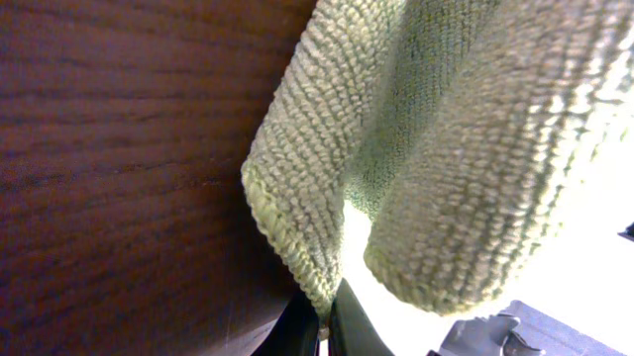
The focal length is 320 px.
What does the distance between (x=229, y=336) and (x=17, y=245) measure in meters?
0.053

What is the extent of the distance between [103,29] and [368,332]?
6.3cm

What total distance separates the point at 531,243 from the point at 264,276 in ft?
0.193

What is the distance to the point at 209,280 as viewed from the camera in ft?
0.222

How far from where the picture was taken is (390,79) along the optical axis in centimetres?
7.3

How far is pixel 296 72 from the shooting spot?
0.199ft

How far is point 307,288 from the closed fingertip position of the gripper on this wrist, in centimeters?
3.1

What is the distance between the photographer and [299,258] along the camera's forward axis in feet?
0.207

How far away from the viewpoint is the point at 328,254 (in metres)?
0.066

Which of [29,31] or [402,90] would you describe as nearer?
[29,31]

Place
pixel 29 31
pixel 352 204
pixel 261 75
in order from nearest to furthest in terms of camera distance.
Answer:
pixel 29 31 → pixel 261 75 → pixel 352 204

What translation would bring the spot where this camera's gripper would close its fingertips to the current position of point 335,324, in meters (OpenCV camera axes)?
(0.004, -0.003, -0.029)

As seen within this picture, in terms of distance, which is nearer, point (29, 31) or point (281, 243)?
point (29, 31)

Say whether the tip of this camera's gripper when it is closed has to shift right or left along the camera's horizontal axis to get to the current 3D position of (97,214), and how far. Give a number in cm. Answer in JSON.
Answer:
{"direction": "left", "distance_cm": 3.1}

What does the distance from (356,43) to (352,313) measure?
5.5 cm

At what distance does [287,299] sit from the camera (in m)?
0.094

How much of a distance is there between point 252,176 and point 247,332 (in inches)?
1.90

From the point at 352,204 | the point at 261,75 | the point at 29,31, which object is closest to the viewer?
the point at 29,31

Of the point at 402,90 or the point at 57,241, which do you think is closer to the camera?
the point at 57,241

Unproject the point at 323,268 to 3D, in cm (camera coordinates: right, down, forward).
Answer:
(0.1, 1.9, 6.7)

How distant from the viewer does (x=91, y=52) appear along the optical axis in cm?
3.7

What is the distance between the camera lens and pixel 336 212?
65 mm

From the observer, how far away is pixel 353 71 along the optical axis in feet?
0.204

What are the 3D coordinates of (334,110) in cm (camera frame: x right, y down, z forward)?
(0.3, -1.3, 6.2)

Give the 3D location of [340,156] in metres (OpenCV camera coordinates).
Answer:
(0.004, -0.004, 0.065)

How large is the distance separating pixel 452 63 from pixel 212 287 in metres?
0.071
